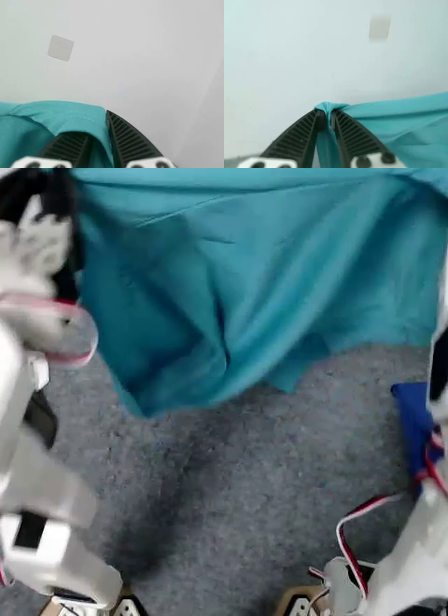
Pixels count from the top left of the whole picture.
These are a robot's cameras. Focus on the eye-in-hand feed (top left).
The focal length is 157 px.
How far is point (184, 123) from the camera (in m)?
0.617
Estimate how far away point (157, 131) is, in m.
0.601
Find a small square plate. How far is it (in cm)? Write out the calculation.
Position in the image: (60, 47)
Edge pixels: (56, 58), (63, 37)
Apparent size = sqrt((63 - 56)^2 + (58 - 37)^2) = 22 px
Real size ≈ 5.9 cm
Depth = focal length * real size / apparent size = 157 * 5.9 / 22 = 42.1 cm
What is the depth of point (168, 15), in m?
0.467
